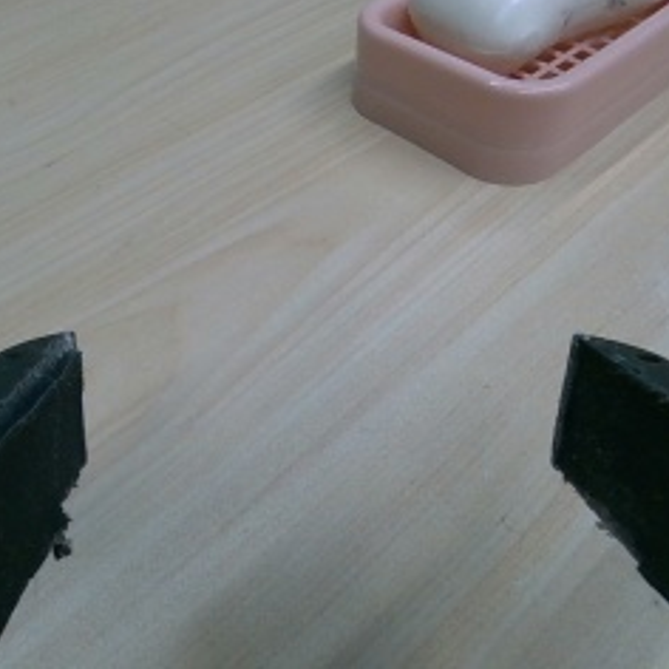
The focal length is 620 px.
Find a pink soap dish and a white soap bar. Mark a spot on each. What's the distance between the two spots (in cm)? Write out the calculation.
Pink soap dish: pixel (511, 123), depth ~ 19.2 cm
White soap bar: pixel (494, 24), depth ~ 19.2 cm
Gap in the image plane ~ 3.2 cm
Depth gap = 19.2 - 19.2 = 0.0 cm
Straight-line distance = sqrt(gap in the image plane**2 + depth gap**2) = sqrt(3.2**2 + 0.0**2) = 3.2 cm
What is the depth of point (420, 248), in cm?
19.4
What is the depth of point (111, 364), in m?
0.18
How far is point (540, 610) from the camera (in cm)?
13.1
